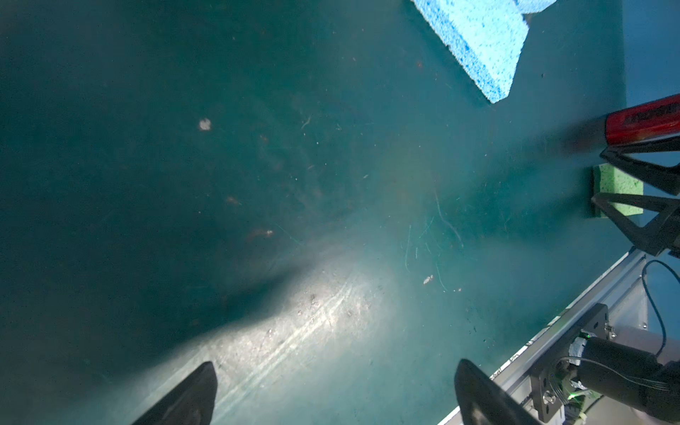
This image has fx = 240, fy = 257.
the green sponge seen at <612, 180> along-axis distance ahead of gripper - 25 cm
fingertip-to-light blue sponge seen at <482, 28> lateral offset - right by 12 cm
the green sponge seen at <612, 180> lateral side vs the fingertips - right
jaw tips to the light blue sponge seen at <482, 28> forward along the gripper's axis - 18 cm
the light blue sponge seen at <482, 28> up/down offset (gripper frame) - up by 14 cm
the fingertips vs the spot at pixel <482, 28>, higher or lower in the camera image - lower
